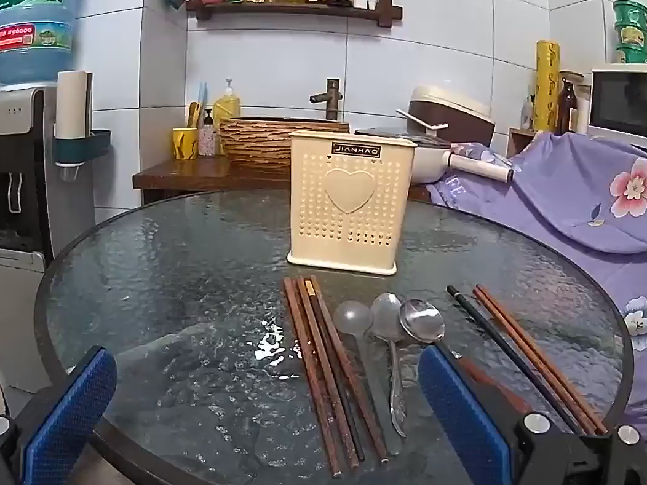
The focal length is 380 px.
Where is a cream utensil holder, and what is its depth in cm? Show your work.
Position in the image: (346, 205)
Edge pixels: (291, 198), (405, 208)
Span in pixels = sqrt((405 - 291)^2 + (208 - 198)^2) = 114 px
Real span ≈ 13.2 cm
Depth = focal length * real span / span in pixels = 380 * 13.2 / 114 = 44.0 cm
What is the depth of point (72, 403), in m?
0.079
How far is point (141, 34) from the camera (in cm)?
90.8
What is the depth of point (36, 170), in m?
0.777
